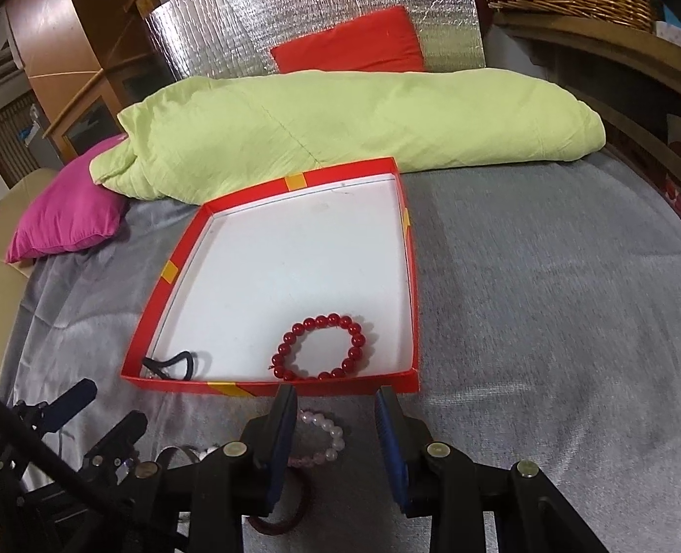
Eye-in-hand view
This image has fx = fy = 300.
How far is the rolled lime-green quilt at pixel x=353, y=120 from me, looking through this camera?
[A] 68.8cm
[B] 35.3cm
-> [B]
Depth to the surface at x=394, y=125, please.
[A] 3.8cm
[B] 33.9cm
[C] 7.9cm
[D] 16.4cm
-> [B]
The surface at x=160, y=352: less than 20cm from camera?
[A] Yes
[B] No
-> [B]
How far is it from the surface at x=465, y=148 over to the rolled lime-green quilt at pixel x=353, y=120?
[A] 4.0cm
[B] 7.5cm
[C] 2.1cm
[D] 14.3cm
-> [D]
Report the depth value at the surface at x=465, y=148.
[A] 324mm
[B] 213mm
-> [A]
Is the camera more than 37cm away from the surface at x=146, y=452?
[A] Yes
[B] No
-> [B]
